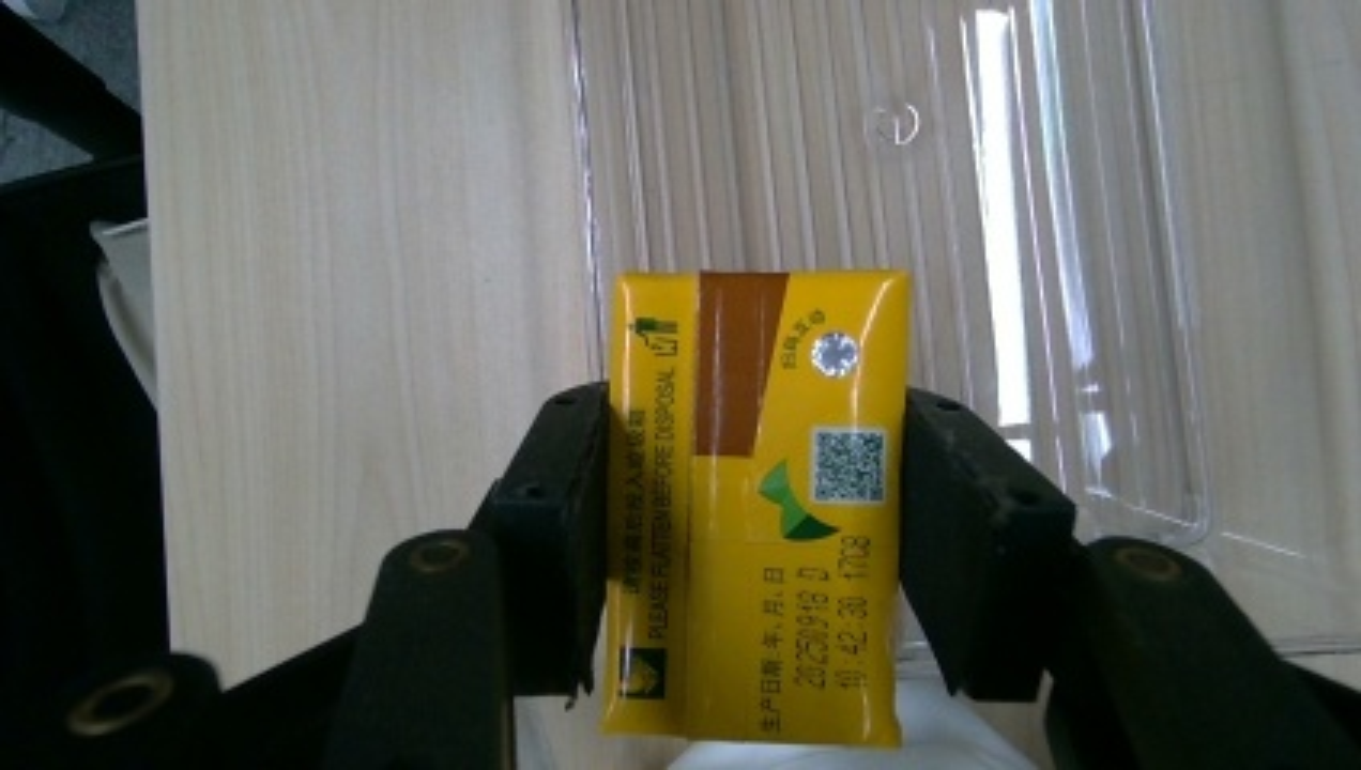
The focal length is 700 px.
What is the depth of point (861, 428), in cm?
8.0
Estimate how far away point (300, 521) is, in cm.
21.6
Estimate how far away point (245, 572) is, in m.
0.22
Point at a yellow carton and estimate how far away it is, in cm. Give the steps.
Location: (759, 367)
Edges: (611, 504), (897, 509)
Size in pixels = √((897 − 611)² + (509 − 504)²) = 286 px
Physical size ≈ 3.3 cm
Distance from the camera = focal length × physical size ÷ size in pixels = 700 × 3.3 ÷ 286 = 8.1 cm
